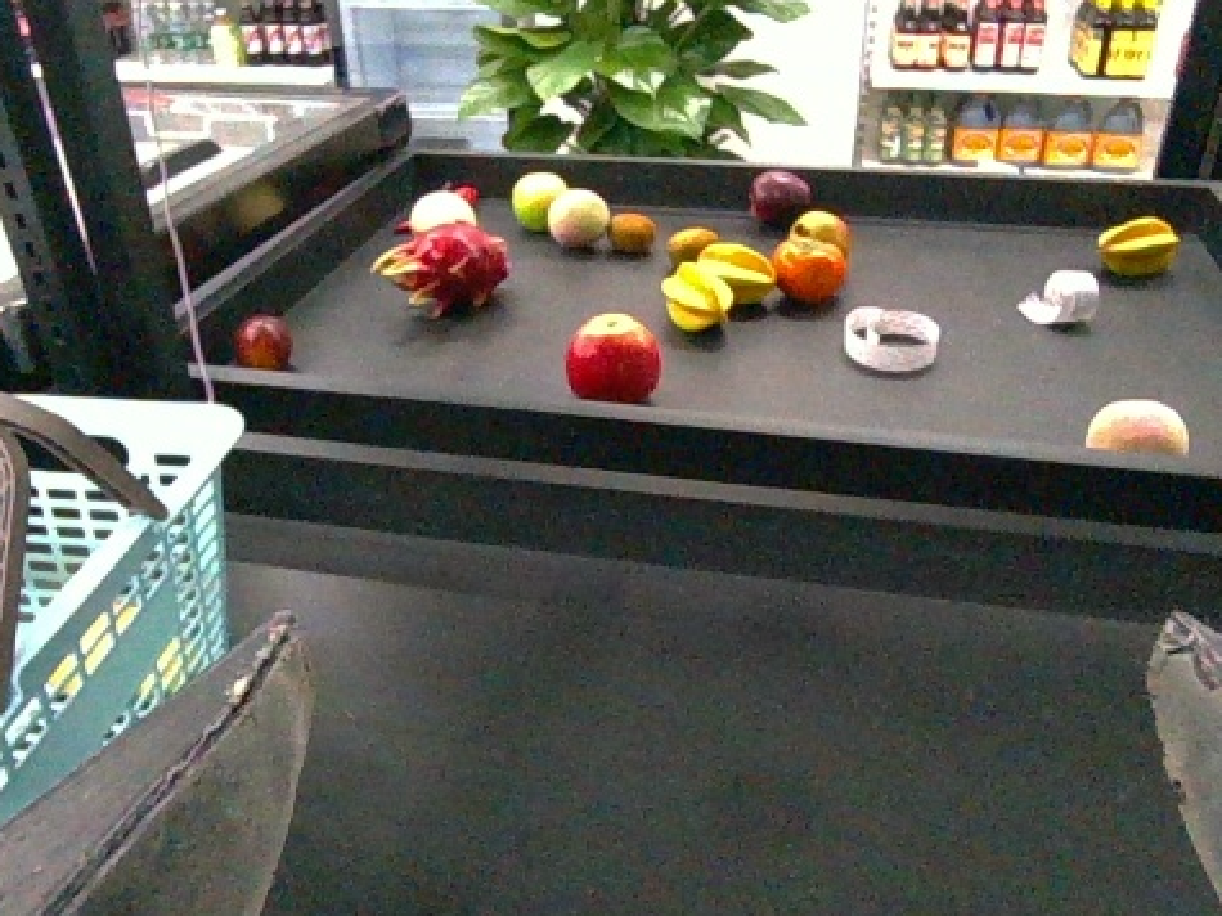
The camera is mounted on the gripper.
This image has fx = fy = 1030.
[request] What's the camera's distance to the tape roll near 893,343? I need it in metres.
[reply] roughly 1.129 m
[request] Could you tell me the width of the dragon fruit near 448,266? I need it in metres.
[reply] roughly 0.094 m
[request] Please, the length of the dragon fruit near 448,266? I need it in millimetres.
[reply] roughly 137 mm
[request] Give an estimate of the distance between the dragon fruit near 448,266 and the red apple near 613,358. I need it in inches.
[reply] roughly 11.5 in
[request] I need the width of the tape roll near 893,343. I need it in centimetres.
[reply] roughly 9.9 cm
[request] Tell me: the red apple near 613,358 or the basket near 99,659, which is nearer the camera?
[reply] the basket
